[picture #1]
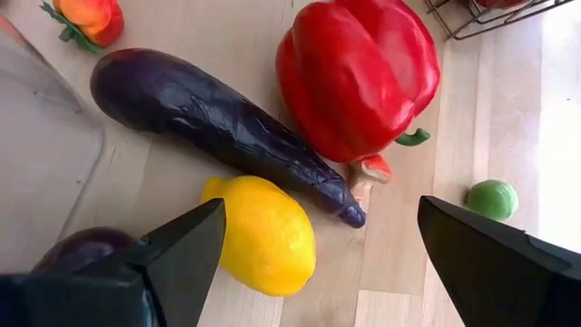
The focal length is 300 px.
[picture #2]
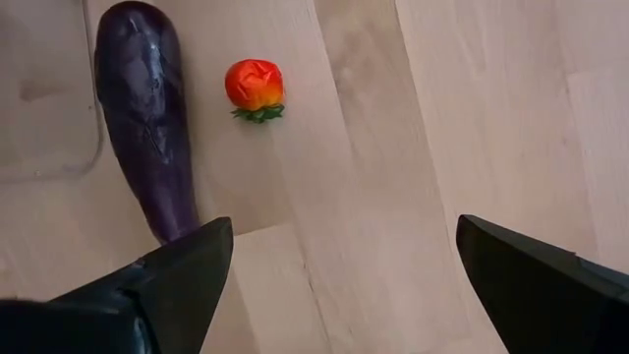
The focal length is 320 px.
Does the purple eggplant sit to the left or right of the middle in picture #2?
Left.
